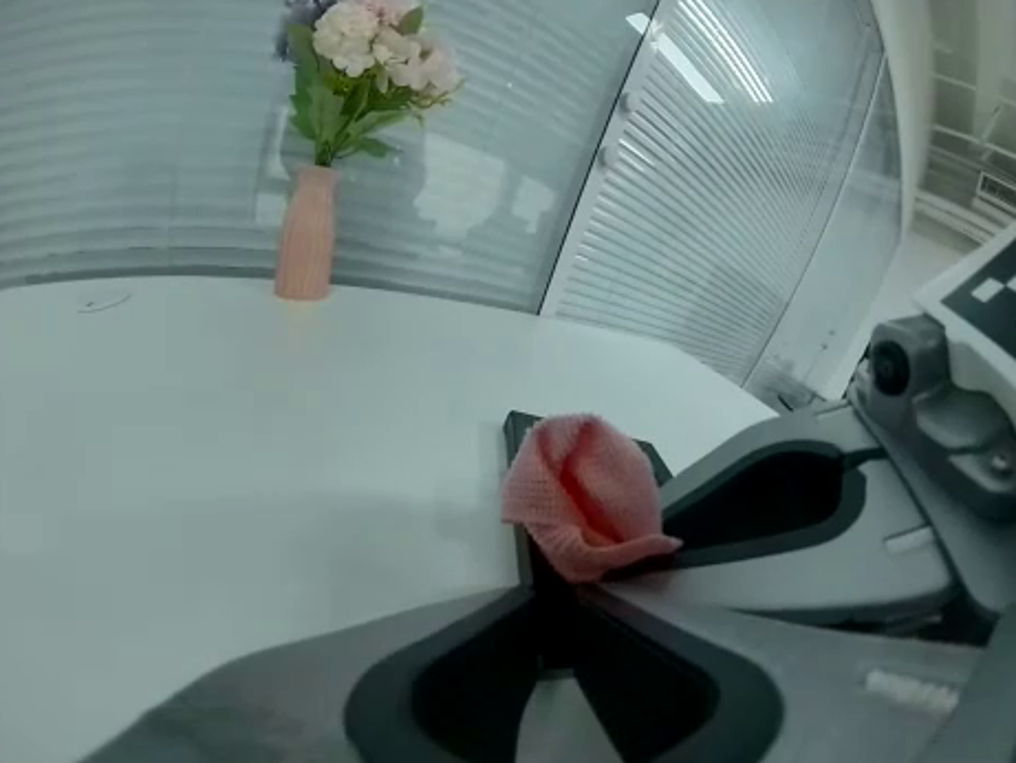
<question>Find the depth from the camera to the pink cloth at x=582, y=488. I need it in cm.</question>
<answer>9.8 centimetres</answer>
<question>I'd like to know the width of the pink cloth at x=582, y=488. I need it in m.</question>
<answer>0.047 metres</answer>
